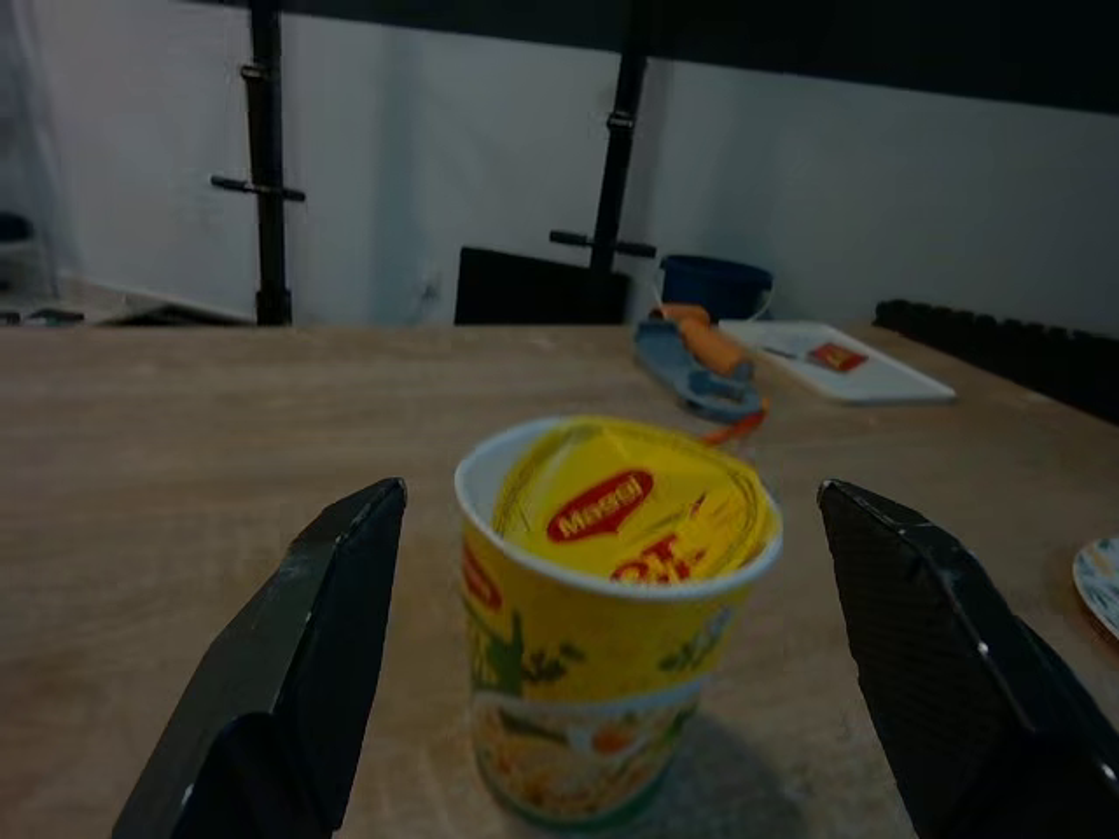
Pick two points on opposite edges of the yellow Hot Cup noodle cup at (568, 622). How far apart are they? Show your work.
Real size ≈ 7.3 cm
Edge pixels: (468, 629), (738, 612)
Size in pixels = √((738 − 468)² + (629 − 612)²) = 271 px
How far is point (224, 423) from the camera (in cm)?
39.6
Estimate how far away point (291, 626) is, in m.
0.072
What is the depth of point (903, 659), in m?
0.085
